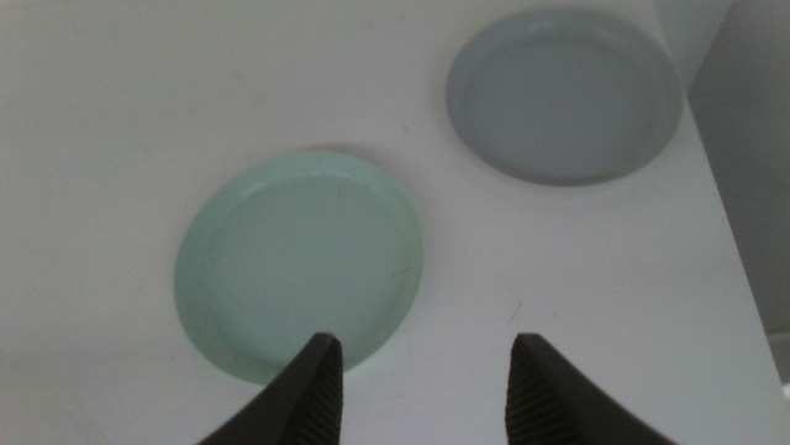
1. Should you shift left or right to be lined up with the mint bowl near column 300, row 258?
Left.
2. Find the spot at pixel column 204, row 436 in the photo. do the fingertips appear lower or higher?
In the photo, the fingertips appear higher than the spot at pixel column 204, row 436.
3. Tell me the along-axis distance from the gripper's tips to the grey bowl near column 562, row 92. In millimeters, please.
The grey bowl near column 562, row 92 is 377 millimeters ahead.
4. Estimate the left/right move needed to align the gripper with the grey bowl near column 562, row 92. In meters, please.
Approximately 0.131 meters right.
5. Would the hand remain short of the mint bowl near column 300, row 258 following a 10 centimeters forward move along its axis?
yes
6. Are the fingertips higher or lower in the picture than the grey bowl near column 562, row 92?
In the picture, the fingertips appear lower than the grey bowl near column 562, row 92.
